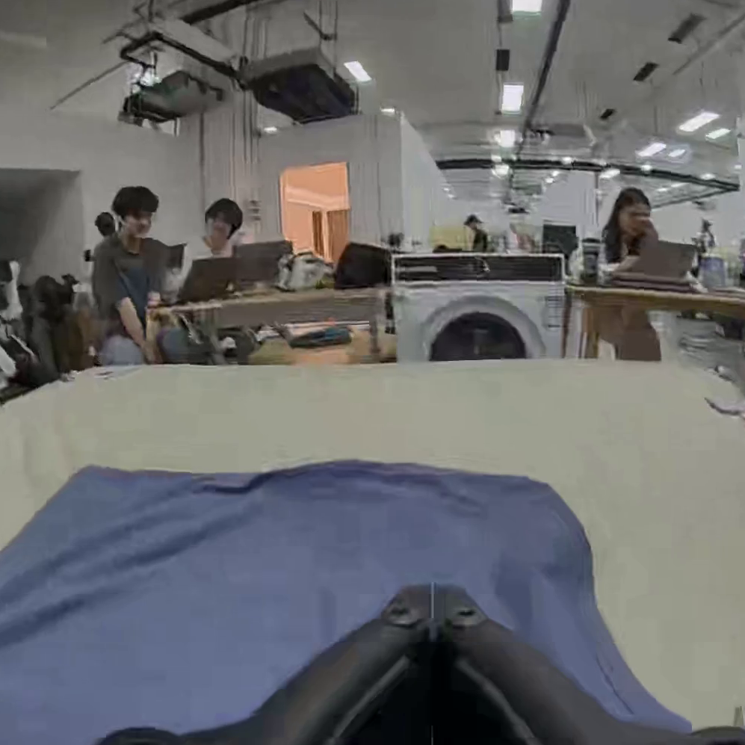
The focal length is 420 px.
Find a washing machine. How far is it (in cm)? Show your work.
Position in the image: (461, 305)
Endpoints: (393, 307), (564, 304)
Size in pixels = sqrt((564 - 393)**2 + (307 - 304)**2) = 171 px
True size ~ 58.8 cm
Distance = focal length * true size / size in pixels = 420 * 58.8 / 171 = 144.4 cm
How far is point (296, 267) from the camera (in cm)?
154.8
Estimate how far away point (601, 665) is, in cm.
25.1
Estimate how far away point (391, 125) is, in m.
5.470
